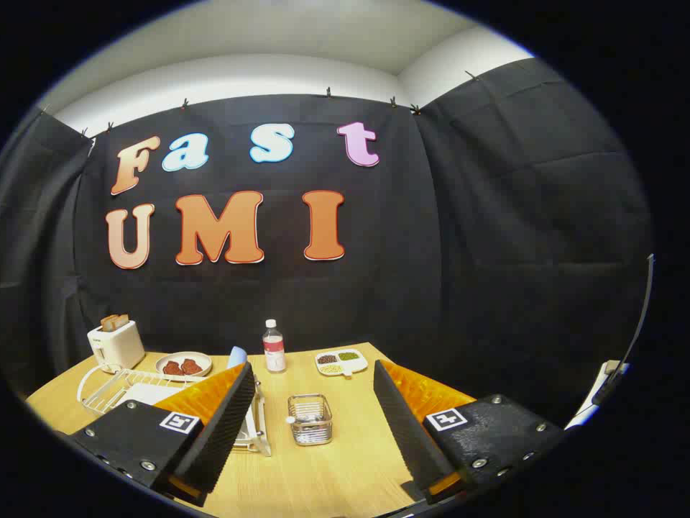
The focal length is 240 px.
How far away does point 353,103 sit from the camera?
96.9cm

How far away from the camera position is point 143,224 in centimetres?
68.4

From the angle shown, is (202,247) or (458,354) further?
(458,354)

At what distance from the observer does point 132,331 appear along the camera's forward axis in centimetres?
50.5

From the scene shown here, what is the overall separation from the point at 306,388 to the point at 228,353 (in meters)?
0.434

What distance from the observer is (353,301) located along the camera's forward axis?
901mm

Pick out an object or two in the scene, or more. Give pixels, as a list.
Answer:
- white wire dish rack (134, 385)
- wooden table (341, 467)
- small metal basket (310, 419)

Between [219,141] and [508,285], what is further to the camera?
[219,141]

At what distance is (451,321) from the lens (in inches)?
35.21

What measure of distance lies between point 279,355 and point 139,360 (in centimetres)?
52.1

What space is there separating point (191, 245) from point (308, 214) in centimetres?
46.6

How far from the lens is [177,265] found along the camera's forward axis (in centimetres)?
72.4

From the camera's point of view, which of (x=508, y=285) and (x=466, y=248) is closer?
(x=508, y=285)

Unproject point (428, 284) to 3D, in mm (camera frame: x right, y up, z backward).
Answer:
(352, -117, -936)

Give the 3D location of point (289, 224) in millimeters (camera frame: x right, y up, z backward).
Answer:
(-203, 149, -844)

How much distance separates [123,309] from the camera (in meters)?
0.642

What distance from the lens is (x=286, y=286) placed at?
832 millimetres

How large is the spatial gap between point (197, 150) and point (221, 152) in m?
0.120
